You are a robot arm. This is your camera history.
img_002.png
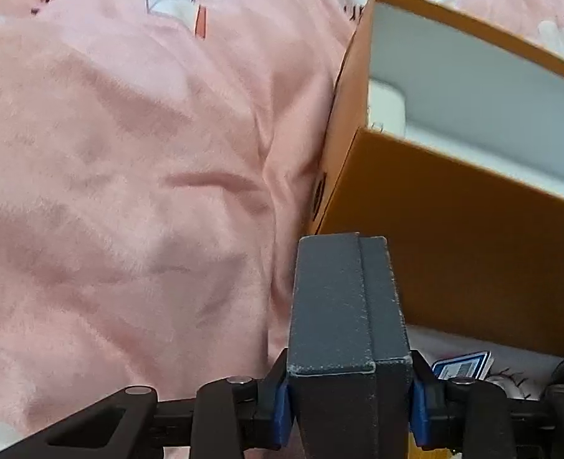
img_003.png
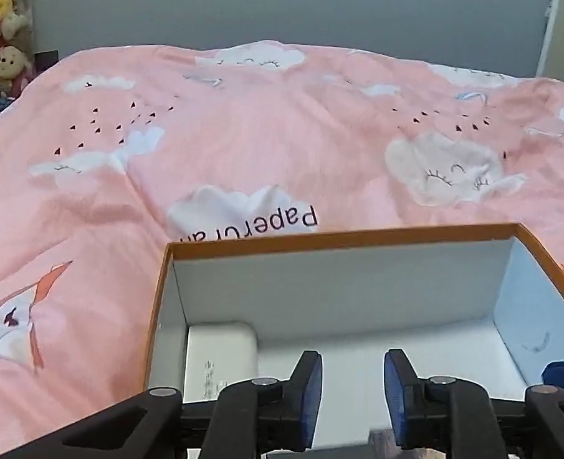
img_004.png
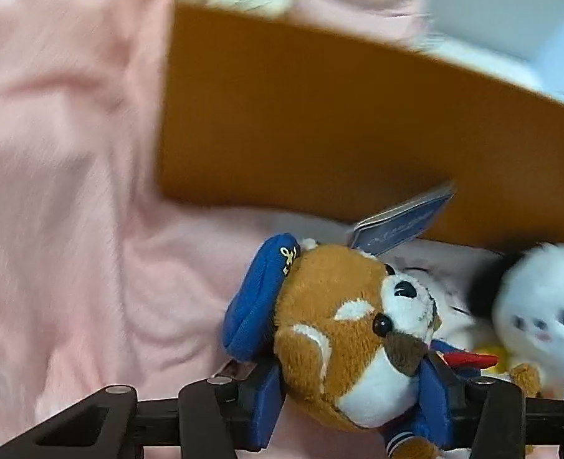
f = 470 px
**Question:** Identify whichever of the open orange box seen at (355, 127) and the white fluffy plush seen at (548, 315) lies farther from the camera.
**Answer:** the white fluffy plush

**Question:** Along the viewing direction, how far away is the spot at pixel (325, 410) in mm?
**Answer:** 132 millimeters

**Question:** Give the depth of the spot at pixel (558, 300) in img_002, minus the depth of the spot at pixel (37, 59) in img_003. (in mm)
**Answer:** -1627 millimeters

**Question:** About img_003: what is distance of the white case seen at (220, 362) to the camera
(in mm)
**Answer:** 358 millimeters

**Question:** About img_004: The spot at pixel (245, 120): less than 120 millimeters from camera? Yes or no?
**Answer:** no

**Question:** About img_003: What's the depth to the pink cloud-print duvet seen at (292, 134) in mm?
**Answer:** 561 millimeters

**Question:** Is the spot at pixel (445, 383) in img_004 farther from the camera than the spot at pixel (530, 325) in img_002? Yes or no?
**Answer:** no

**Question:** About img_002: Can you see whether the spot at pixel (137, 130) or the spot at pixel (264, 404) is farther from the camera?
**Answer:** the spot at pixel (137, 130)

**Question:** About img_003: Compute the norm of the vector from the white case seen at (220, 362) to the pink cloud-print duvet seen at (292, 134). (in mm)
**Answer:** 306 millimeters

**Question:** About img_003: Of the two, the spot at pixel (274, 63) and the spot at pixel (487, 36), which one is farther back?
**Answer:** the spot at pixel (487, 36)

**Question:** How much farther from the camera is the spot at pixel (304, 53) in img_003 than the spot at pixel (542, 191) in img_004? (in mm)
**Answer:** 878 millimeters

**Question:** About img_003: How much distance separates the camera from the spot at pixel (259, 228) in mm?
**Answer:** 488 millimeters

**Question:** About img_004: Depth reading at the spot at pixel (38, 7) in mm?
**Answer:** 170 millimeters

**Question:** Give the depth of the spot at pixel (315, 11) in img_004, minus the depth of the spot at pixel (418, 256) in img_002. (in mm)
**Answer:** 35 millimeters

